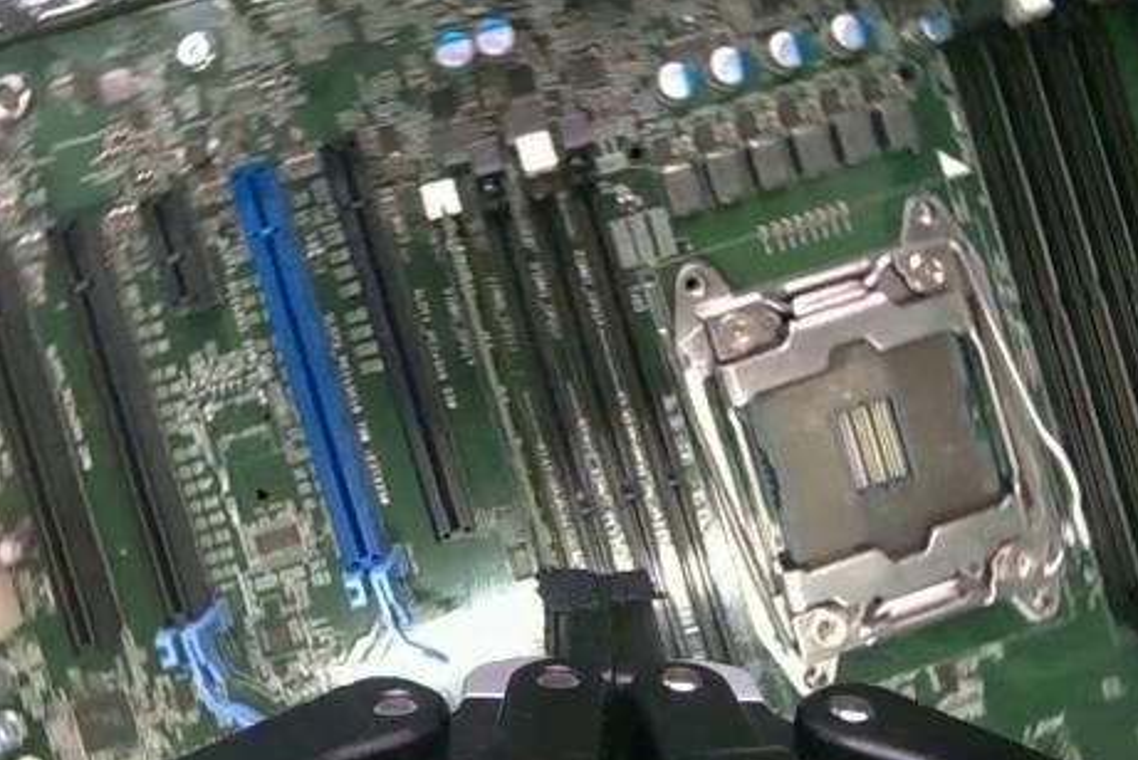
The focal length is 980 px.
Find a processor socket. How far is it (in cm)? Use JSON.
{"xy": [879, 454], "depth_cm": 22.2}
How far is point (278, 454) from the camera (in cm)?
21.7
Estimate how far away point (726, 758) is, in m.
0.08
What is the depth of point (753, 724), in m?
0.09
